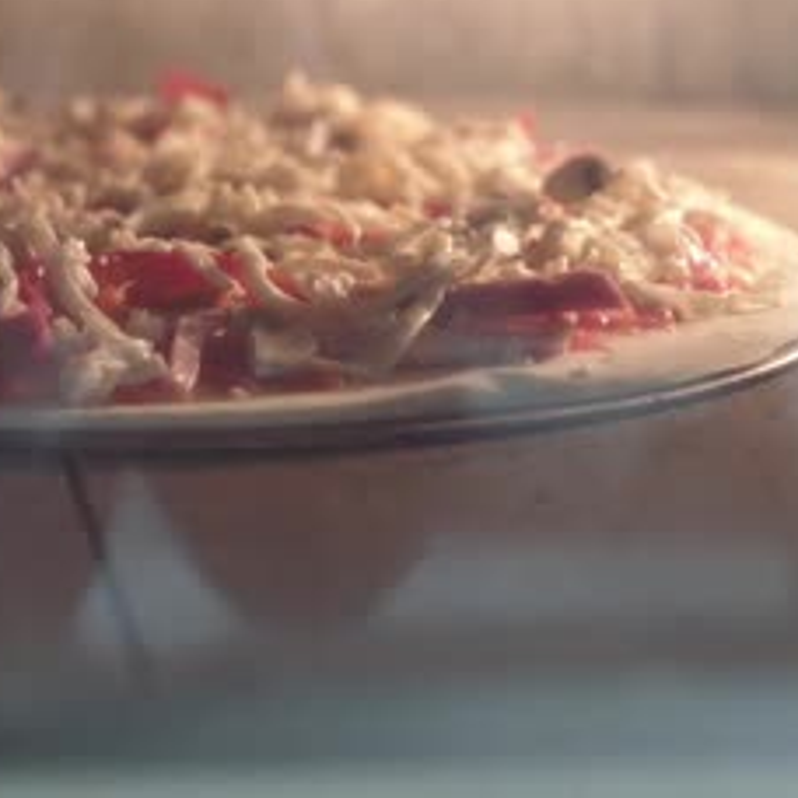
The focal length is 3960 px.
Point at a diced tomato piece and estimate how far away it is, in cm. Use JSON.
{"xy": [533, 299], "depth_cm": 76.7}
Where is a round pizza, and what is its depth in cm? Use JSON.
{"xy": [29, 253], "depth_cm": 77.5}
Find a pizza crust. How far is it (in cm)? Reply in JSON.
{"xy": [148, 421], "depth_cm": 72.5}
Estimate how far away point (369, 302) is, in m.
0.76
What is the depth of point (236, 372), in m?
0.76
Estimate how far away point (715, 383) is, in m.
0.76
